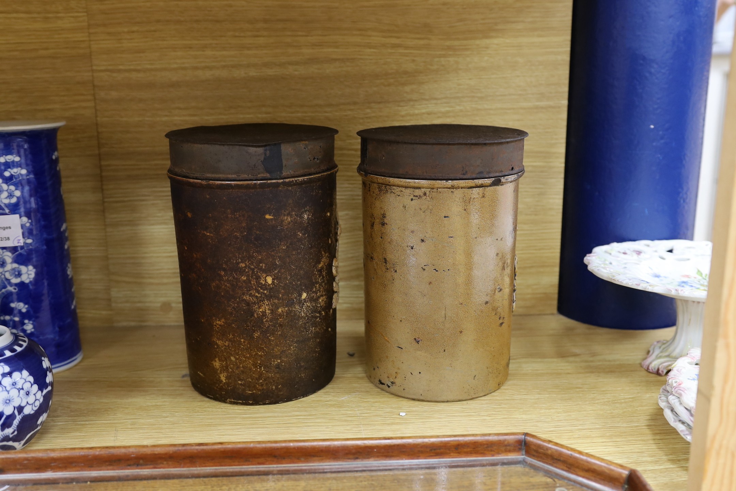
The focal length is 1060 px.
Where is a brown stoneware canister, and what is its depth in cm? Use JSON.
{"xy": [257, 258], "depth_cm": 105.2}
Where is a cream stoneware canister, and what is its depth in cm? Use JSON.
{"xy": [439, 257], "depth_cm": 105.5}
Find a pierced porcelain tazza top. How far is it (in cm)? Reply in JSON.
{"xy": [655, 266], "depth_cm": 118.6}
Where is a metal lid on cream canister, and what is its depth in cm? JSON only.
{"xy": [442, 151], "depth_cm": 102.5}
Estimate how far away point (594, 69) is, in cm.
123.7
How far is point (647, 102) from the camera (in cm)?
122.2
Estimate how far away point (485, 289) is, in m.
1.077
